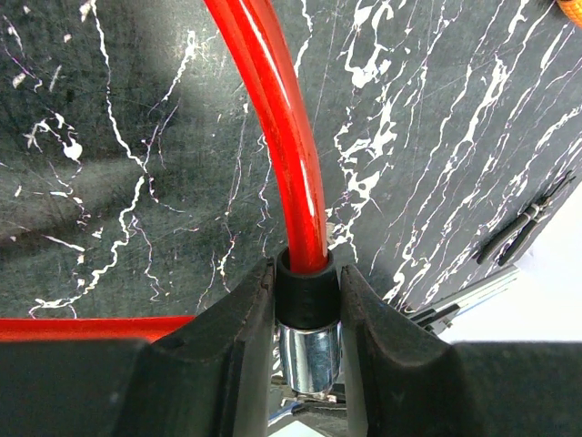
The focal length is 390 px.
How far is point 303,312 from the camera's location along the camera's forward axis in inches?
5.05

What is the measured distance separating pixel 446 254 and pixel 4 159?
0.41 metres

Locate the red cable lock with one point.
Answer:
[286, 137]

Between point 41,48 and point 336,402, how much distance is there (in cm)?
18.1

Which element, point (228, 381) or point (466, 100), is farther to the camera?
point (466, 100)

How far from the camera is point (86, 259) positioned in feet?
0.59

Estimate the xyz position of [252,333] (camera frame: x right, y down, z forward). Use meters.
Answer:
(-0.008, 0.024, 0.082)

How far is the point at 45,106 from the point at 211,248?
10.8cm

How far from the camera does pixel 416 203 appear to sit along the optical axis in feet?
1.04

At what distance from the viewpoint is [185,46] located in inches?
5.61

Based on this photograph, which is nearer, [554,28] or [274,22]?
[274,22]

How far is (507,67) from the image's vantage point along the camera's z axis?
262 mm

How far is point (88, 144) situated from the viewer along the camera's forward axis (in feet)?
0.48

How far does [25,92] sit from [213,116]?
0.211 feet

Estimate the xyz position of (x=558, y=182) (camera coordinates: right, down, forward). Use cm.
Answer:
(36.1, -4.8, 50.5)

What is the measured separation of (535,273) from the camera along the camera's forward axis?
681 mm

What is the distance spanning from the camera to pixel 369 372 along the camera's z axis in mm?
66

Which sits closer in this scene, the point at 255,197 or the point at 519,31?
the point at 255,197
